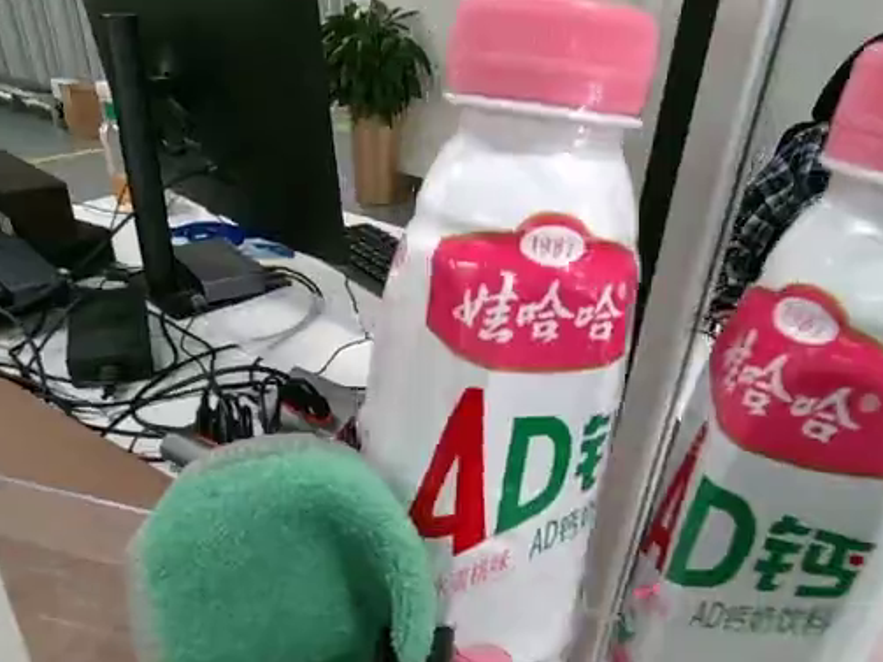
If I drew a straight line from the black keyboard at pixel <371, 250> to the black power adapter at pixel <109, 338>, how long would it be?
~421 mm

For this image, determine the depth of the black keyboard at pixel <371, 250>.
It's 1035 mm away.

